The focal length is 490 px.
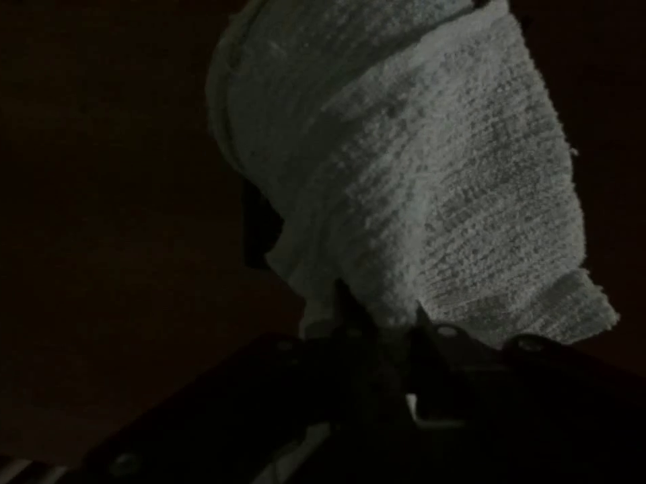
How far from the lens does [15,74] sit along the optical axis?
0.380 m

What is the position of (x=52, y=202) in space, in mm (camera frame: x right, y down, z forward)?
(-238, -35, 417)

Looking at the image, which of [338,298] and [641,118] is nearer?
[338,298]

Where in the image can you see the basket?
(260,232)

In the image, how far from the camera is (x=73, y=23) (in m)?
0.359

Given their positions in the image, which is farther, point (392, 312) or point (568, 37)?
point (568, 37)

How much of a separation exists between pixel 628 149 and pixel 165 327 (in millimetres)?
389

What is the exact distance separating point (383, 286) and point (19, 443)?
0.576 m

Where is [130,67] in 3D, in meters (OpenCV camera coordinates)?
(-0.147, -0.133, 0.366)

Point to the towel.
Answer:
(422, 168)

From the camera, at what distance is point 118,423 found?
1.640ft

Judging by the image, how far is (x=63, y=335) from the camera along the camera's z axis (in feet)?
1.539

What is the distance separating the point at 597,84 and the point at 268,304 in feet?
0.942

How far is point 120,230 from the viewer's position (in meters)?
0.419

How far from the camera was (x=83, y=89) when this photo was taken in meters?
0.377

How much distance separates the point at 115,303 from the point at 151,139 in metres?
0.163

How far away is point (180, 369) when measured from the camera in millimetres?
464

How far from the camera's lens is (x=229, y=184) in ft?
1.279

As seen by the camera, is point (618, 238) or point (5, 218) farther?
point (5, 218)
